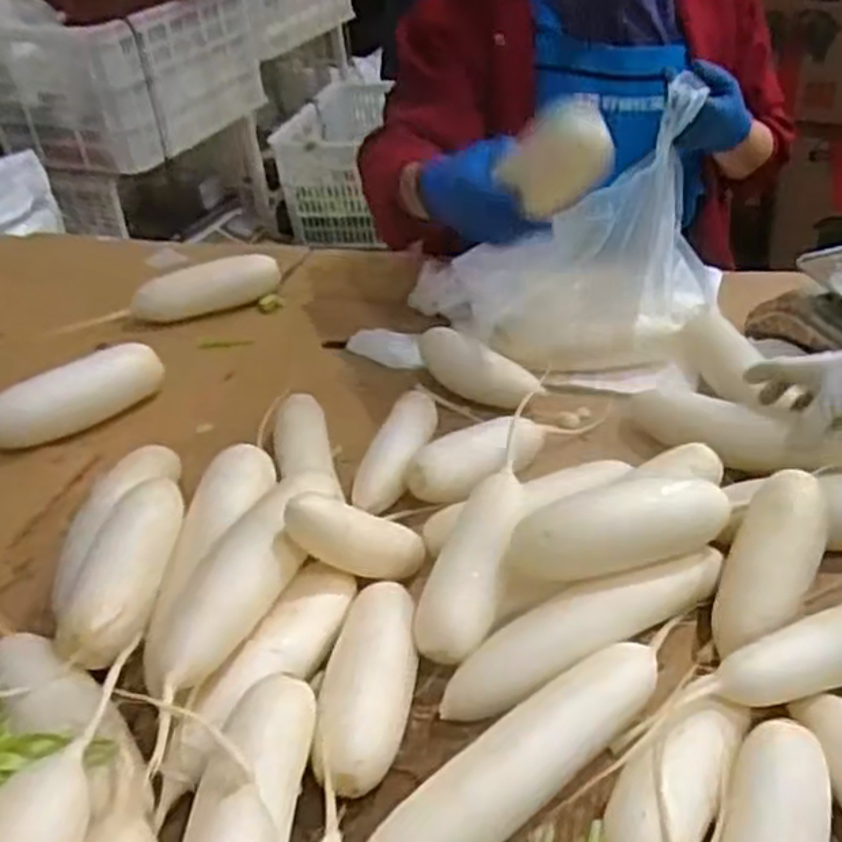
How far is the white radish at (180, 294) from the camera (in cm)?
119.0
